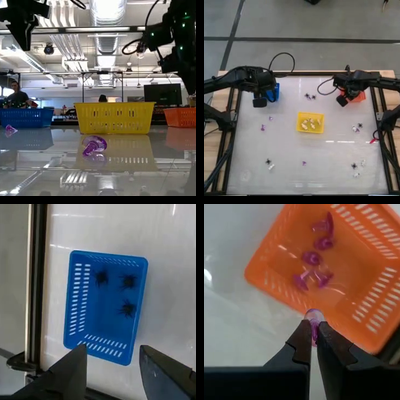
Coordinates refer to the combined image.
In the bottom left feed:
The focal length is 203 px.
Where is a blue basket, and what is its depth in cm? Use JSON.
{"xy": [106, 306], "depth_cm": 34.4}
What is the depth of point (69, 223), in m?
0.344
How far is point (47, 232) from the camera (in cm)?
36.5
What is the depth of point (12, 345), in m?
1.665
